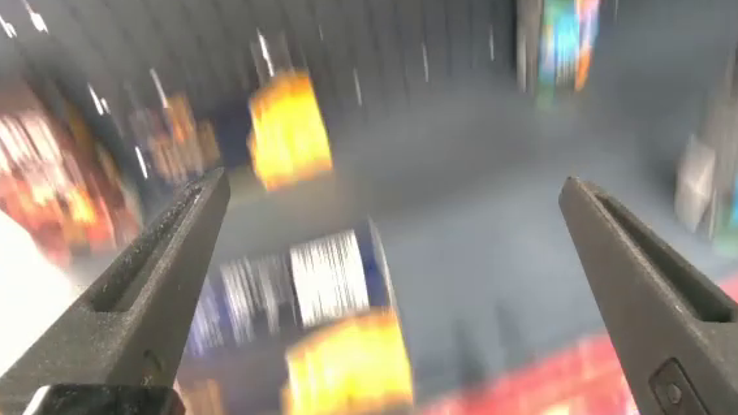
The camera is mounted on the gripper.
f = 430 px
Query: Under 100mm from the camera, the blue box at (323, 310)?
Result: No.
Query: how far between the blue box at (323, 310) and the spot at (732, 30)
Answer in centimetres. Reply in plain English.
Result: The actual distance between the blue box at (323, 310) and the spot at (732, 30) is close to 55.3cm.
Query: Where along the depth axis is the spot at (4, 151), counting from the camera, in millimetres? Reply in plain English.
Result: The spot at (4, 151) sits 318mm from the camera.
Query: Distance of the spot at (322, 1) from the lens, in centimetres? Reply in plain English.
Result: The spot at (322, 1) is at a depth of 36.8cm.
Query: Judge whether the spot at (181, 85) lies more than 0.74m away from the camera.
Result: No.
